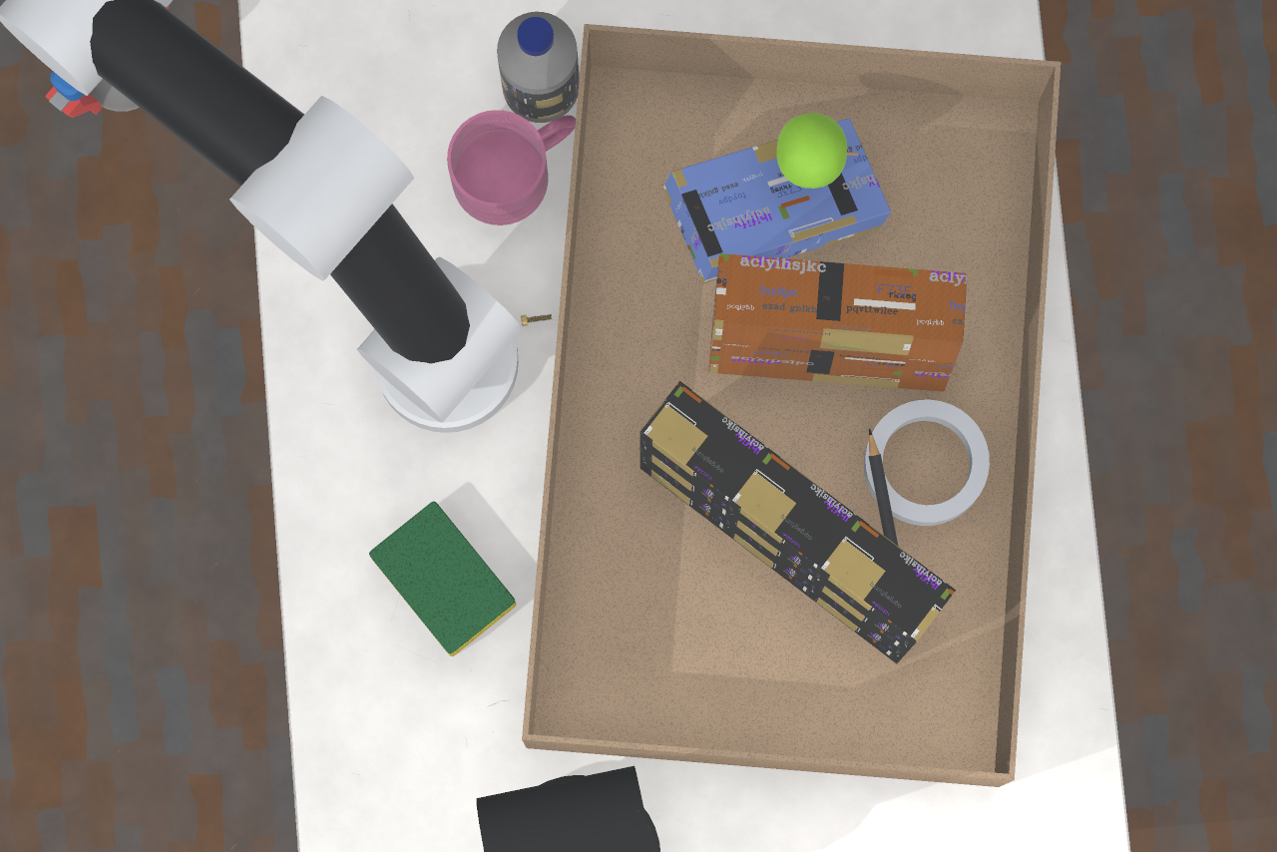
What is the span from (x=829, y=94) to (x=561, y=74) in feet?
0.852

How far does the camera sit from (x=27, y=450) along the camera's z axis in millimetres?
3565

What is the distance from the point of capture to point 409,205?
9.625 feet

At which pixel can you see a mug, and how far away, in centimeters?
(502, 165), 293.5 centimeters

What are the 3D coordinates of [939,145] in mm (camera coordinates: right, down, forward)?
(261, -244, 2939)

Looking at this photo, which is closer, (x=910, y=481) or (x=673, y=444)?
(x=673, y=444)

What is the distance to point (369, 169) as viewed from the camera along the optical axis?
248.1 cm

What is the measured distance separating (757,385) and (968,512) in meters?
0.210

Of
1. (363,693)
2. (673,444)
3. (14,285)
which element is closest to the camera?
(673,444)

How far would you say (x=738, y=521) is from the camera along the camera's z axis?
9.049 feet

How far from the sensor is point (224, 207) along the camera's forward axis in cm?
360.5

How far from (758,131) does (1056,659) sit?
1.716 feet

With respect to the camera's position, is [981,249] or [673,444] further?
[981,249]

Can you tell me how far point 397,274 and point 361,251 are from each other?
0.065 metres

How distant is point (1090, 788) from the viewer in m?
2.857

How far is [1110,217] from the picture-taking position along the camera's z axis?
3604 mm

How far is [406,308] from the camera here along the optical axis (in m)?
2.655

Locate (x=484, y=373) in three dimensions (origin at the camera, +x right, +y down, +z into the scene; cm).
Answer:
(-12.7, -4.3, 279.8)
